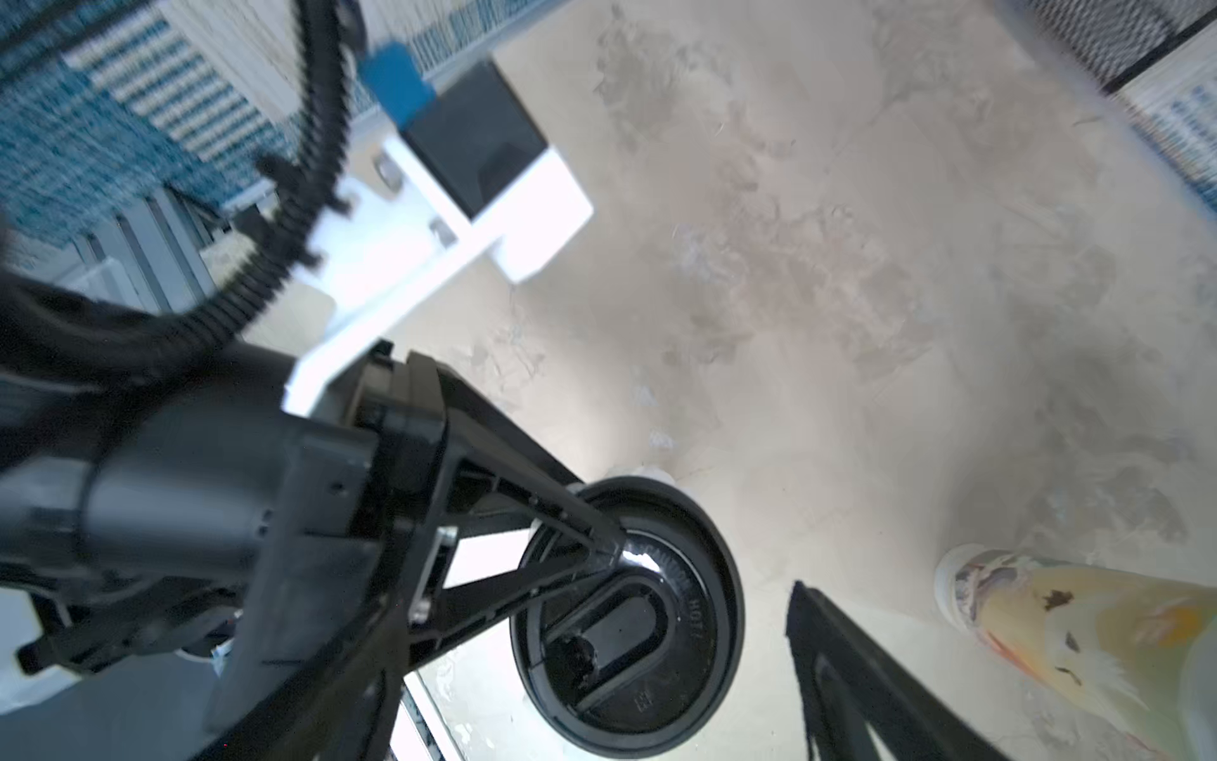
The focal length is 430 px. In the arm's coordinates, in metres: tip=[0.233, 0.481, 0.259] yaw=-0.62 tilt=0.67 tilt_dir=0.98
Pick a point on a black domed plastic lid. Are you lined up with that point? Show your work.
Black domed plastic lid: pixel (632, 618)
Where the gripper would land, going straight down: (607, 564)
Offset right in the picture ≈ 0.009 m
Offset up in the picture ≈ -0.017 m
Picture right, in the arm's axes = (cos(yaw), sin(yaw)) = (cos(-0.62), sin(-0.62)) = (0.814, -0.581)
Picture up, in the arm's axes = (-sin(yaw), cos(yaw)) = (0.581, 0.814)
Move = offset right × picture right + offset up × picture up = 0.009 × (0.814, -0.581) + (-0.017) × (0.581, 0.814) = (-0.003, -0.019) m
Target = tip + move = (0.233, 0.481) + (-0.003, -0.019) = (0.230, 0.462) m
Distance to move = √((-0.003)² + (-0.019)²) = 0.019 m
Lined up (within 0.02 m)? 0.019 < 0.02, so yes
